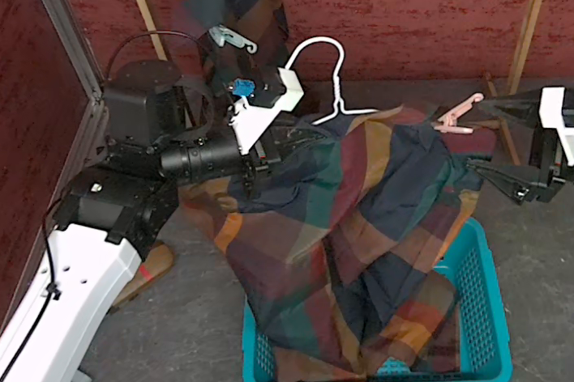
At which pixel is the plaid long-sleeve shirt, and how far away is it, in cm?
(335, 239), 76.8 cm
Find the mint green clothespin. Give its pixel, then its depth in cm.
(220, 34), 69.8 cm
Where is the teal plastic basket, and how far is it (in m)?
(486, 357), 0.816 m
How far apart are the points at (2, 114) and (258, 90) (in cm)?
62.7
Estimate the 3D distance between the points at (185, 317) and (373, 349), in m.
0.30
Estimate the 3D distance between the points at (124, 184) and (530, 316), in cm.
67.8
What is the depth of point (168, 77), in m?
0.53
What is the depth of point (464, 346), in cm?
87.8
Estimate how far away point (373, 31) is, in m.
1.15
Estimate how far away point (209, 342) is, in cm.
89.0
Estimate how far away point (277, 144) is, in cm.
59.7
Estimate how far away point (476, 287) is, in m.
0.88
